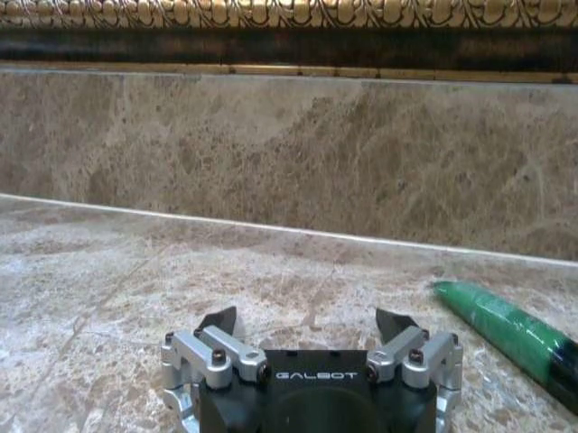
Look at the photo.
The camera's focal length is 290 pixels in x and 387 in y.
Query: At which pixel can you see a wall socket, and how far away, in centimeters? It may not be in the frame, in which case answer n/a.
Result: n/a
